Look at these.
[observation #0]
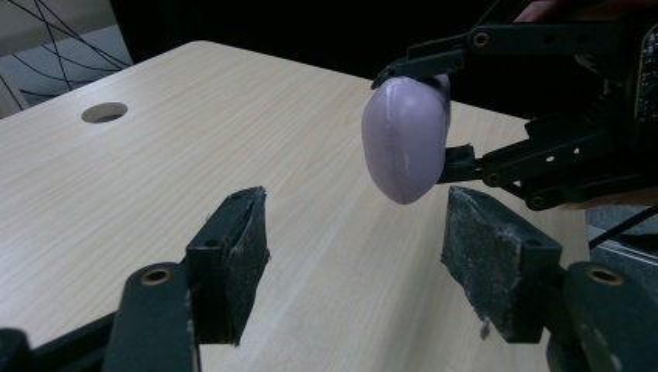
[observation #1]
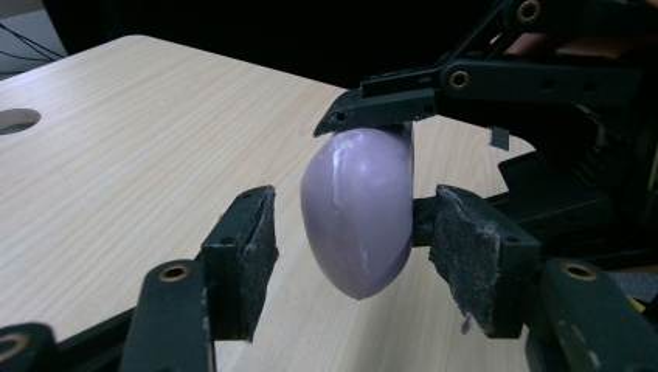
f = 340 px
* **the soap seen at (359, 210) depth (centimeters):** 7.2
